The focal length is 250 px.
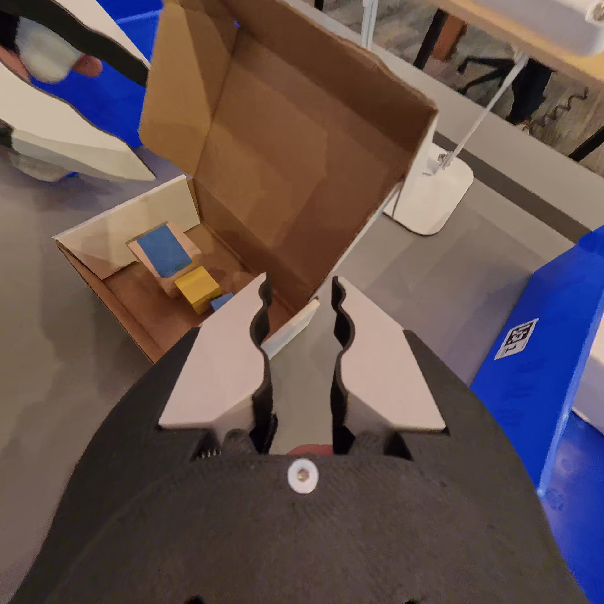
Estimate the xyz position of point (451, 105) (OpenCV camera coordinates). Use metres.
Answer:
(0.252, -0.330, 0.426)

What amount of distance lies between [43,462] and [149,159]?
290 mm

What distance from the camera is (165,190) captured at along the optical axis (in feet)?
0.672

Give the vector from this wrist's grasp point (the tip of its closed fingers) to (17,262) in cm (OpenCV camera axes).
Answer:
(-24.3, -1.8, 6.3)

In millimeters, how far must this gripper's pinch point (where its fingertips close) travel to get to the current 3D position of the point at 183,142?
138

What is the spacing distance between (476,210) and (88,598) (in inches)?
16.66

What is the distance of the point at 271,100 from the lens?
15.7 centimetres

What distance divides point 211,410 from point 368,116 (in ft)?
0.481

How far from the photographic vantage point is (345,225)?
0.509 feet

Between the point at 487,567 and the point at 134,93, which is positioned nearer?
the point at 487,567

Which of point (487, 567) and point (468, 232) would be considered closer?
point (487, 567)

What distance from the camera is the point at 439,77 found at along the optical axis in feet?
6.254

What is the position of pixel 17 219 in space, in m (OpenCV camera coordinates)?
(-0.259, -0.075, 0.231)

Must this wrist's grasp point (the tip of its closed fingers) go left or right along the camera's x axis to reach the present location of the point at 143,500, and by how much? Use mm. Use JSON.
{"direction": "left", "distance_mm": 30}

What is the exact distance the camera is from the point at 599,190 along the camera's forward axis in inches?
15.27

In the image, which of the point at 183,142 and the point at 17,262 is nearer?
the point at 183,142

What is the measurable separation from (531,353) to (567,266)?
120 mm

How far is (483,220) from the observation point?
32.3cm

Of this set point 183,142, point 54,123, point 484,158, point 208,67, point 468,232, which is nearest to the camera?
point 54,123

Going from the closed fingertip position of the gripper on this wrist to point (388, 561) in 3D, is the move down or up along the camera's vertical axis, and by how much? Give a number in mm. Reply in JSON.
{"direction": "down", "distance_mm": 56}

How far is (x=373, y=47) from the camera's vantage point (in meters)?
0.472

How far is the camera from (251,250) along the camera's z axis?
217 mm

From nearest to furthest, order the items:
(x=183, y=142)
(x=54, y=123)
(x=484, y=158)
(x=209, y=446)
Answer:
(x=209, y=446) < (x=54, y=123) < (x=183, y=142) < (x=484, y=158)

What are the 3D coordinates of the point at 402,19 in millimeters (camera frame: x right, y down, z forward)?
(892, -2511, 2249)

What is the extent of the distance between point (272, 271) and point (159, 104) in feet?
0.425

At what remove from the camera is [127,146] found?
132 mm

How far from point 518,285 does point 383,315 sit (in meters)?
0.285
